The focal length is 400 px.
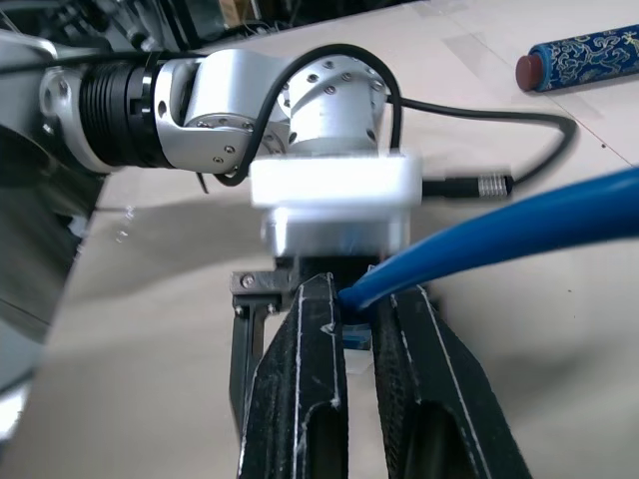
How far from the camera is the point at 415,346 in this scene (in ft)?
0.215

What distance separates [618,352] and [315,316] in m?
0.171

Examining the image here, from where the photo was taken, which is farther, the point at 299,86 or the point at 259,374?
the point at 299,86

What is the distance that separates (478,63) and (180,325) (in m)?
0.360

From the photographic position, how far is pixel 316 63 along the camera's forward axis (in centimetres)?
18.2

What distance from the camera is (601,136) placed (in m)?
0.277

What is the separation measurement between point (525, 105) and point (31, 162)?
1.158ft

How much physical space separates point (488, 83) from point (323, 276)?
13.07 inches

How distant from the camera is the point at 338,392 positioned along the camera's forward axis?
0.059 metres

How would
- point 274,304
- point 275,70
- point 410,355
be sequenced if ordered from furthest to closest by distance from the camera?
point 275,70
point 274,304
point 410,355

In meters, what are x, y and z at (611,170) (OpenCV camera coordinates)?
(0.192, -0.045, 0.252)

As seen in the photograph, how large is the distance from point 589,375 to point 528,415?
0.034 meters

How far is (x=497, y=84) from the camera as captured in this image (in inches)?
13.76

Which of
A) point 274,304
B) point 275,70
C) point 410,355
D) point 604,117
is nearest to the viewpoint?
point 410,355

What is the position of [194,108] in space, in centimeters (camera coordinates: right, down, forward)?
(-5.9, -6.5, 19.5)

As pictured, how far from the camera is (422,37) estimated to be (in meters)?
0.445

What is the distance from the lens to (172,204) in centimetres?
30.6

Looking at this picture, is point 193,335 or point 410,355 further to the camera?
point 193,335

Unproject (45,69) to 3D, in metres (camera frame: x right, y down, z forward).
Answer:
(-0.139, -0.088, 0.202)

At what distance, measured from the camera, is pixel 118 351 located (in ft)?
0.725

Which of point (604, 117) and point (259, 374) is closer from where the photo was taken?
point (259, 374)

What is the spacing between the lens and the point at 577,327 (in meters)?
0.183
